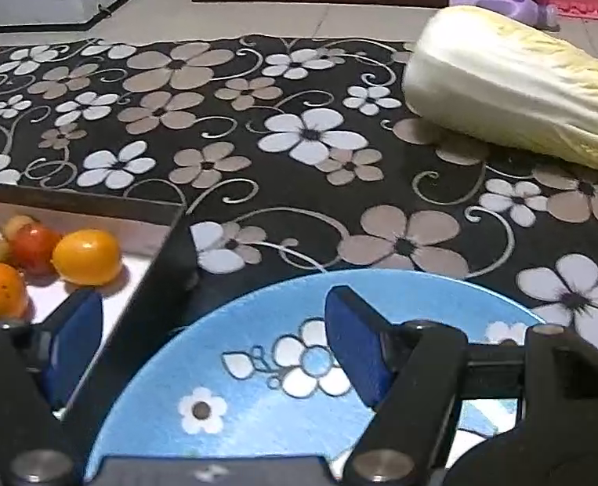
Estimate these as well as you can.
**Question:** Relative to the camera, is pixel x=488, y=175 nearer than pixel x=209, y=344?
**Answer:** No.

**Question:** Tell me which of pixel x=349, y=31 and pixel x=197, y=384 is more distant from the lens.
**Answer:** Looks like pixel x=349, y=31.

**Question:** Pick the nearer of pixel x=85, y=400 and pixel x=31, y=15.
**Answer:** Pixel x=85, y=400 is nearer.

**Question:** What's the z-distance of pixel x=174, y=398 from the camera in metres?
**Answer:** Looks like 0.239 m.

